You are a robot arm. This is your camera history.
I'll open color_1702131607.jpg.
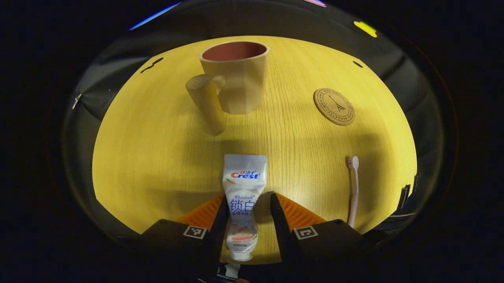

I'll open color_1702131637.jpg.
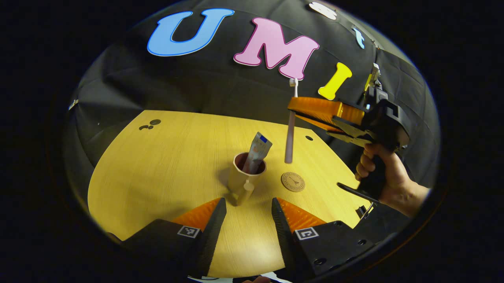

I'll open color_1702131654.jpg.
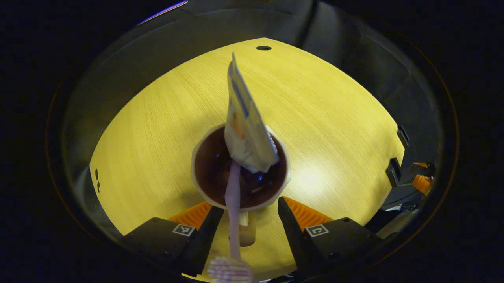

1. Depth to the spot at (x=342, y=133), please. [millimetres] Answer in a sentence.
The distance from the camera to the spot at (x=342, y=133) is 218 millimetres.
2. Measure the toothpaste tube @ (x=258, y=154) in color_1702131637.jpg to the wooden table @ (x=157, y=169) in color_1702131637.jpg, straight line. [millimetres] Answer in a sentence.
Between the toothpaste tube @ (x=258, y=154) in color_1702131637.jpg and the wooden table @ (x=157, y=169) in color_1702131637.jpg, the distance is 275 millimetres.
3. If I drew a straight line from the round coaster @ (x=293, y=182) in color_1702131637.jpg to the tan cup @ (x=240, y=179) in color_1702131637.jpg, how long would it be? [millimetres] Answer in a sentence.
The distance from the round coaster @ (x=293, y=182) in color_1702131637.jpg to the tan cup @ (x=240, y=179) in color_1702131637.jpg is 220 millimetres.
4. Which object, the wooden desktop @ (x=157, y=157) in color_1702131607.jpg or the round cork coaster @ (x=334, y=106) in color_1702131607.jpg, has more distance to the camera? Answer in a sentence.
Seen from the camera, of the wooden desktop @ (x=157, y=157) in color_1702131607.jpg and the round cork coaster @ (x=334, y=106) in color_1702131607.jpg the further one is the round cork coaster.
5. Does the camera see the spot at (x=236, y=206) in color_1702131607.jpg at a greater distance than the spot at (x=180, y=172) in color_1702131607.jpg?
No
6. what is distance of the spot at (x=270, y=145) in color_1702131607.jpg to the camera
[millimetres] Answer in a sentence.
The depth of the spot at (x=270, y=145) in color_1702131607.jpg is 165 millimetres.
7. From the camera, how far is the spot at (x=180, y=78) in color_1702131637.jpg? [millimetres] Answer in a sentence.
Seen from the camera, the spot at (x=180, y=78) in color_1702131637.jpg lies at a depth of 399 millimetres.
